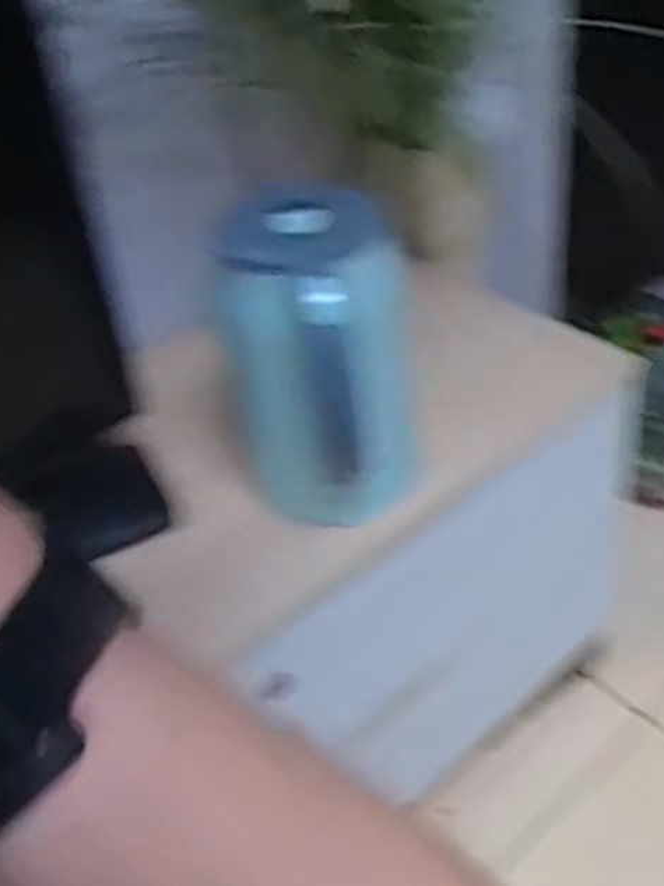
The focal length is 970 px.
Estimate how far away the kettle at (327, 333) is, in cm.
72.6
